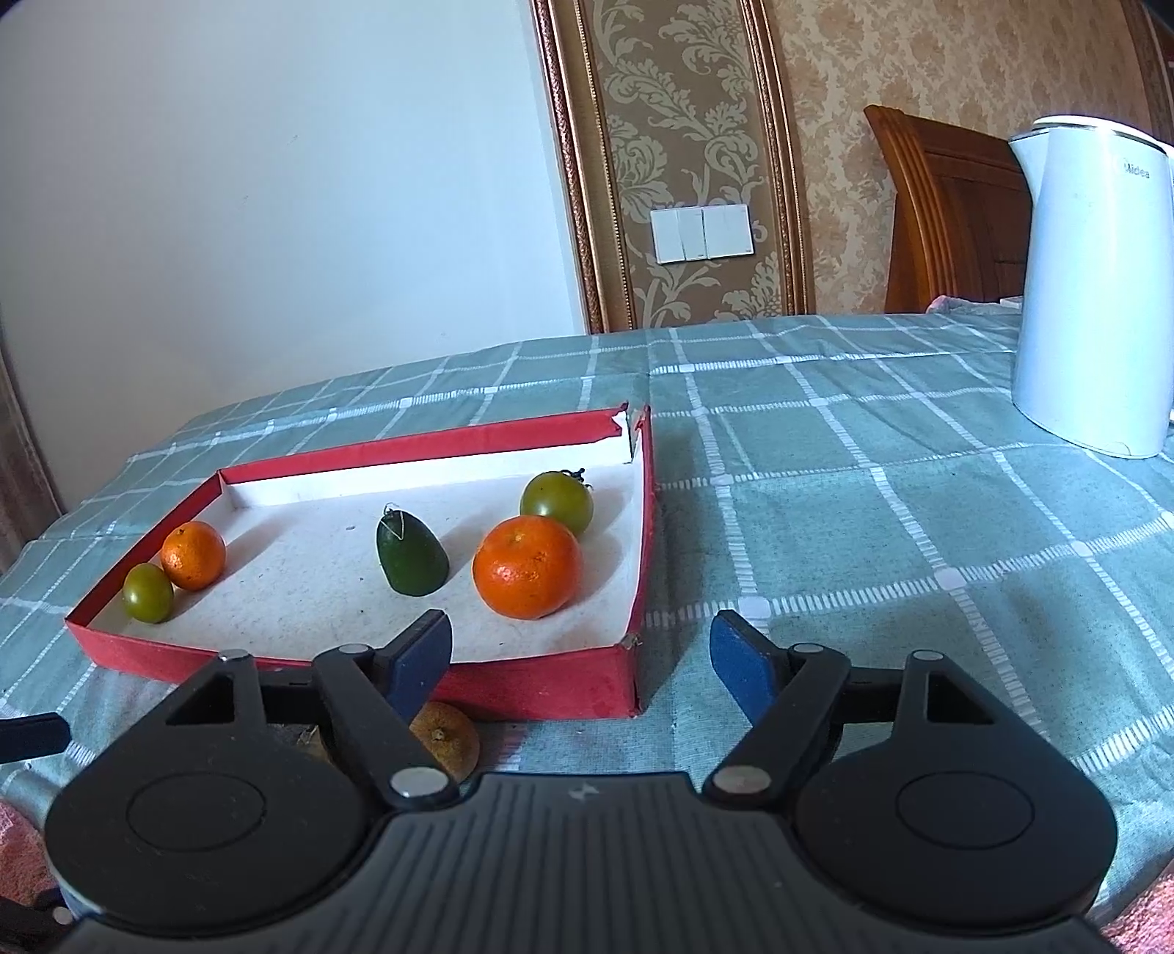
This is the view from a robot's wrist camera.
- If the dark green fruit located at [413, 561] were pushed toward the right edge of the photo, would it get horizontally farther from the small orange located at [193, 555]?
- Yes
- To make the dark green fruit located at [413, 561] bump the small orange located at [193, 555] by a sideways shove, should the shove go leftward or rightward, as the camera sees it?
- Leftward
